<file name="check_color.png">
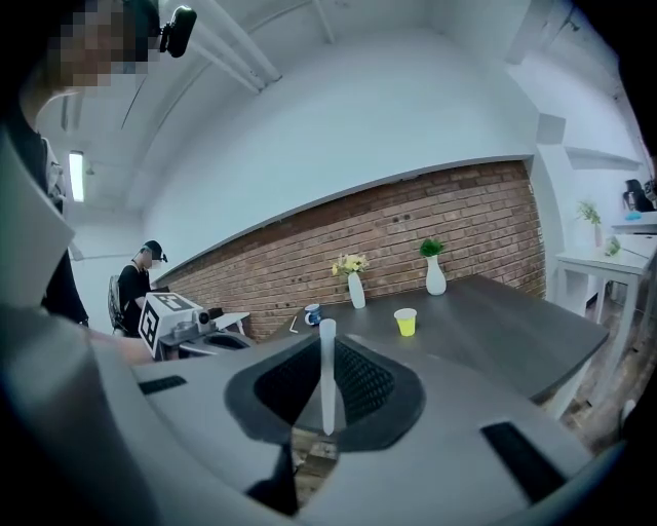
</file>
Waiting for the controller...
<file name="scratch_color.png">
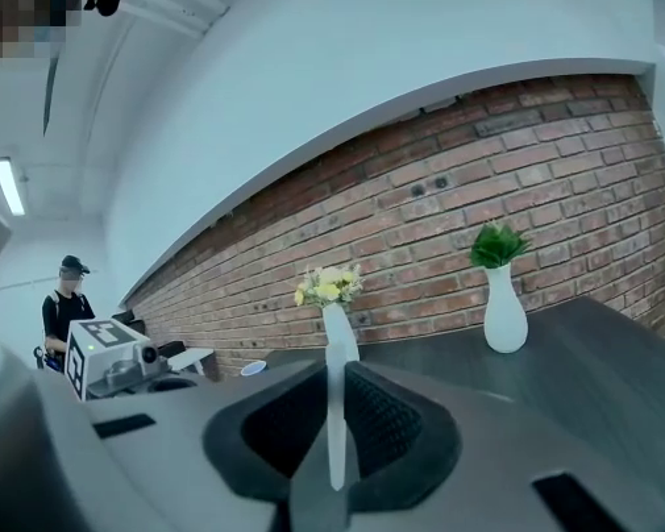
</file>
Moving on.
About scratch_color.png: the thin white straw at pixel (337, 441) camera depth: 4.2 inches
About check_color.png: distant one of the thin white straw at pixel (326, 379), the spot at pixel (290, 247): the spot at pixel (290, 247)
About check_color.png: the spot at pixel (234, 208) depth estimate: 43.5 inches
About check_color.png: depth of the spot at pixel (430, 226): 32.8 inches
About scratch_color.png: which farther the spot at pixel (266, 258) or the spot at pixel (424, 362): the spot at pixel (266, 258)
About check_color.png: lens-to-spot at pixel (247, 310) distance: 52.3 inches
